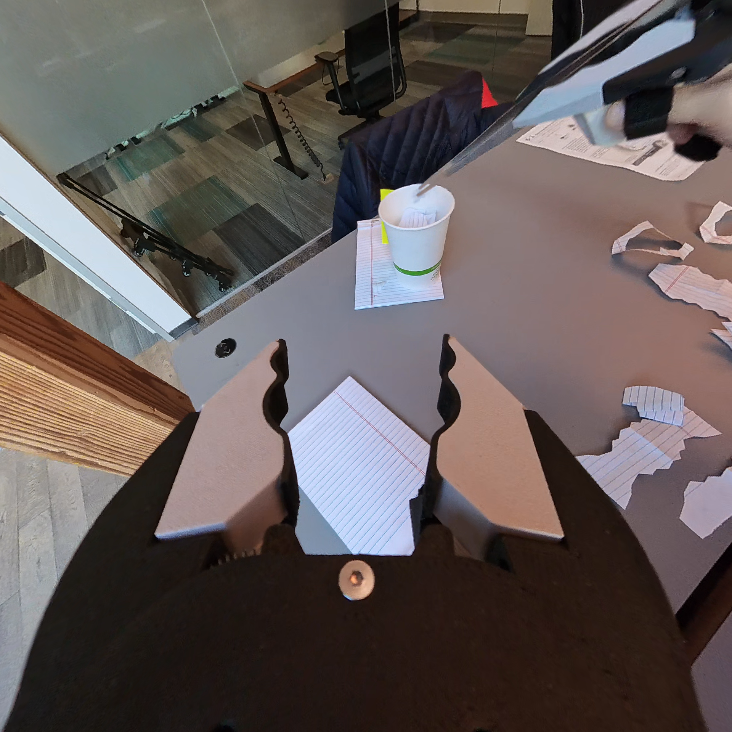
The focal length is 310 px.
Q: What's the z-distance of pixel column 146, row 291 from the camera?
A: roughly 67.8 in
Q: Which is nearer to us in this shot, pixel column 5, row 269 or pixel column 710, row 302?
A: pixel column 710, row 302
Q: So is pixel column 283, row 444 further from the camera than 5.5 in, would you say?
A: no
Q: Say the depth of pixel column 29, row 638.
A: roughly 49.1 in
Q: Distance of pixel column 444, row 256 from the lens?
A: roughly 18.6 in
